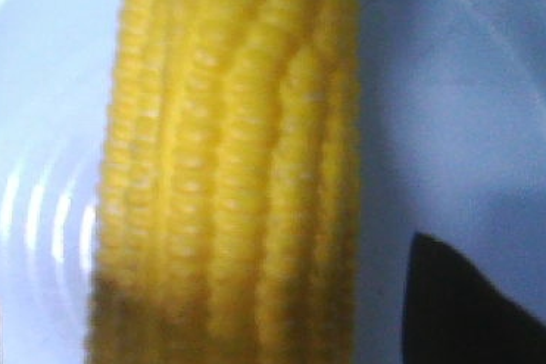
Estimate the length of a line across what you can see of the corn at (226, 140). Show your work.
Real size ≈ 4.3 cm
Edge pixels: (108, 135), (355, 147)
Apparent size = √((355 − 108)² + (147 − 135)²) = 247 px
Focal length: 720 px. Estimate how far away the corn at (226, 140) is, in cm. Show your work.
Depth = focal length × real size ÷ apparent size = 720 × 4.3 ÷ 247 = 12.5 cm
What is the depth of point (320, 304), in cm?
11.9
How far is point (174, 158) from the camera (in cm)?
12.0
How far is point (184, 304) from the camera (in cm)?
11.7
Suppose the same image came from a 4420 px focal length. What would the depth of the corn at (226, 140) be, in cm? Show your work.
Depth = focal length × real size ÷ apparent size = 4420 × 4.3 ÷ 247 = 76.9 cm
